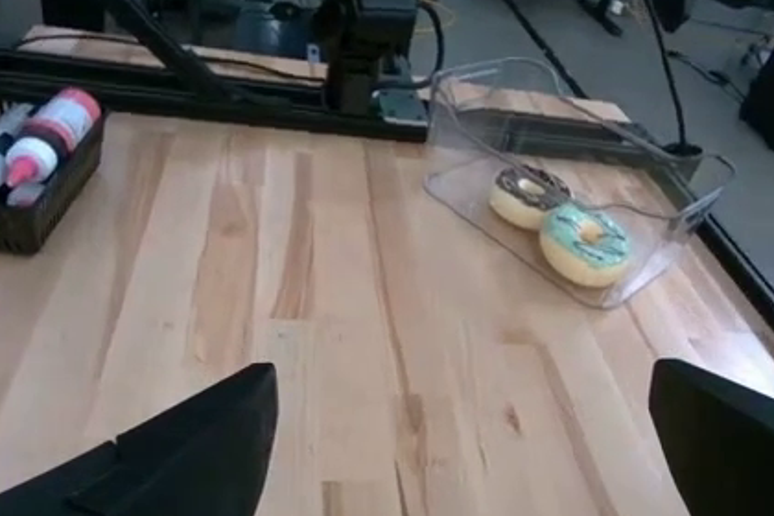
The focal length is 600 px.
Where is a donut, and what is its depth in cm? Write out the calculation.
Position in the image: (583, 238)
Opposite edges: (540, 232), (626, 260)
Span in pixels = √((626 - 540)² + (260 - 232)²) = 90 px
Actual span ≈ 7.7 cm
Depth = focal length × actual span / span in pixels = 600 × 7.7 / 90 = 51.3 cm
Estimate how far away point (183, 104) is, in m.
0.599
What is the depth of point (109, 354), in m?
0.376
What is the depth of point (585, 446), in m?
0.398
